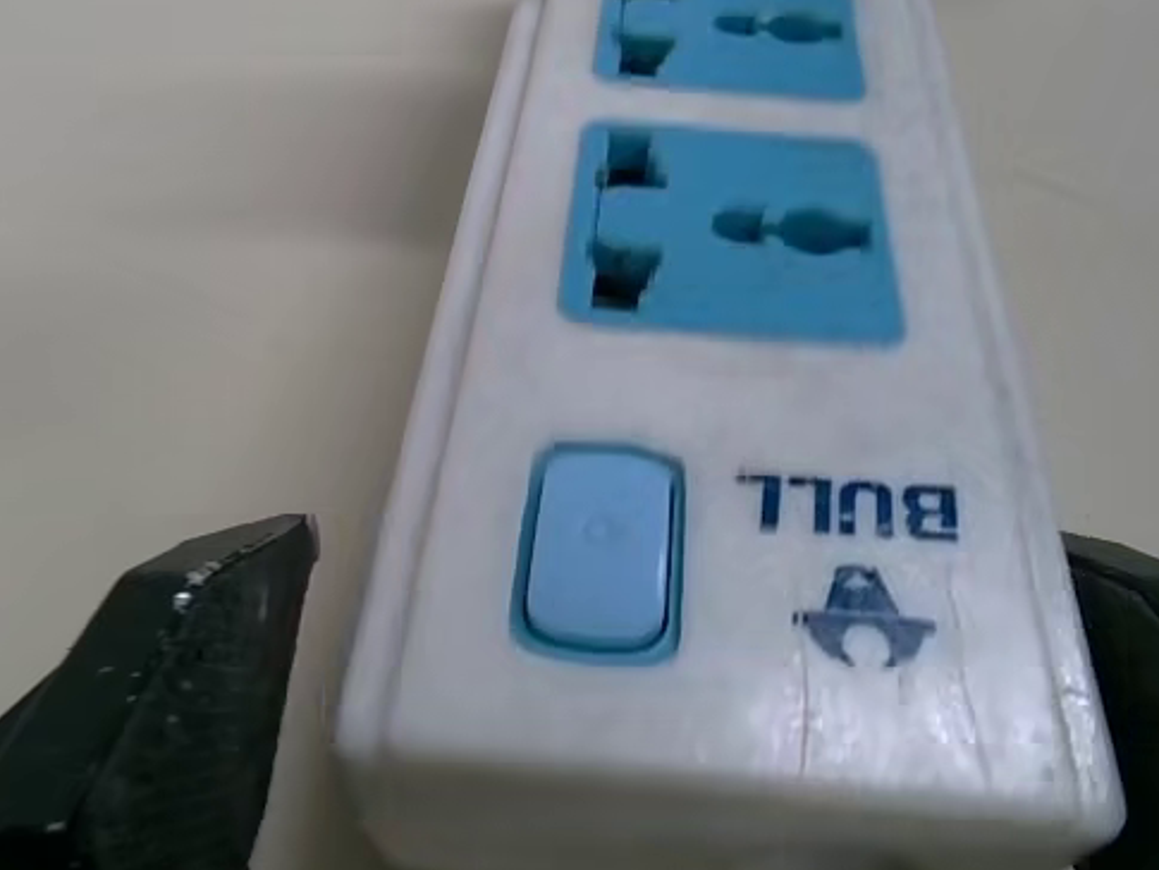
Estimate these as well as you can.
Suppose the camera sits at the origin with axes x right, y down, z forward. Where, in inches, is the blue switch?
(0.1, 0.3, 2.9)
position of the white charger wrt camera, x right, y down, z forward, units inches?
(0.5, 0.5, 2.8)
